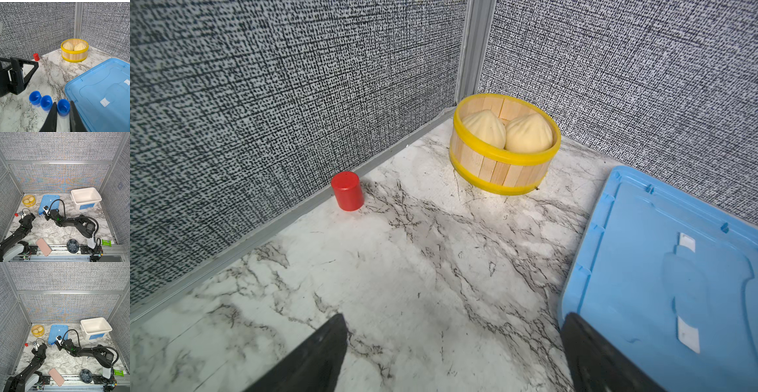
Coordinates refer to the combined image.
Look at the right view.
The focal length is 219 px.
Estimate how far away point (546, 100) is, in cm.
48.3
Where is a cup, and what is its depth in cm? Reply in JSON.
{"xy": [347, 190], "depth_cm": 24.4}
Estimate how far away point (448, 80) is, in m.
0.502
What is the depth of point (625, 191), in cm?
35.6
